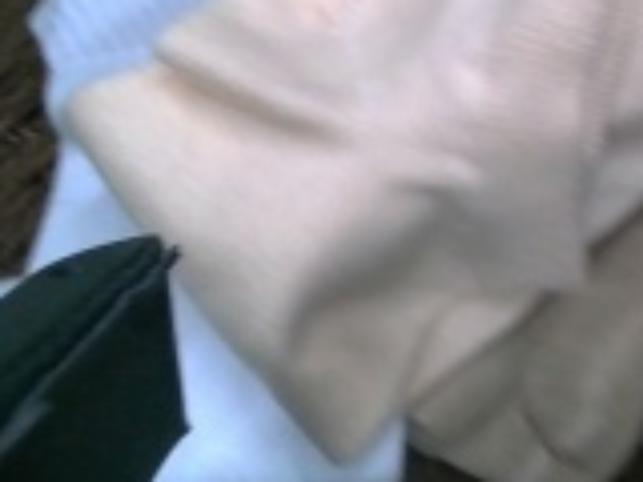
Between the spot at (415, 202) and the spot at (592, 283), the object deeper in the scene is the spot at (592, 283).
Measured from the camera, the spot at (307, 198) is 15.9 centimeters away.
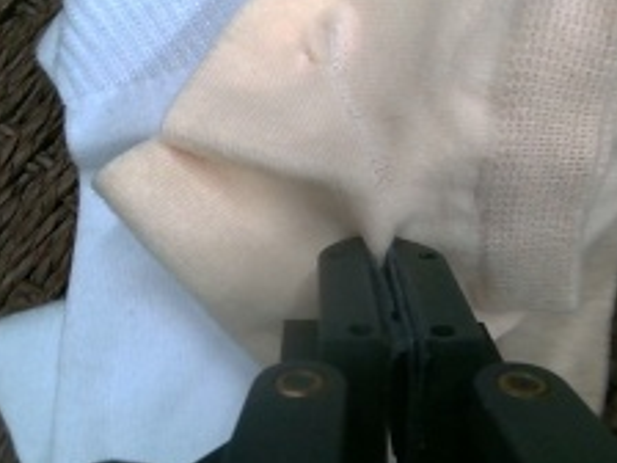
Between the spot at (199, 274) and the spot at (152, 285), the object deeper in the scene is the spot at (152, 285).
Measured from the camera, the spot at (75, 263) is 13.4 centimeters away.
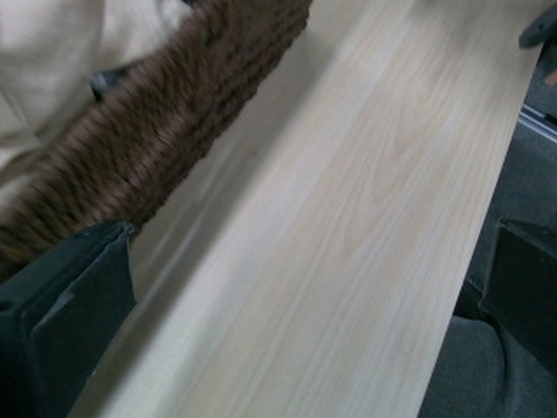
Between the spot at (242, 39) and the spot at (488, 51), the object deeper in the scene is the spot at (488, 51).
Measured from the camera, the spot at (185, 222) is 20.7 centimeters away.
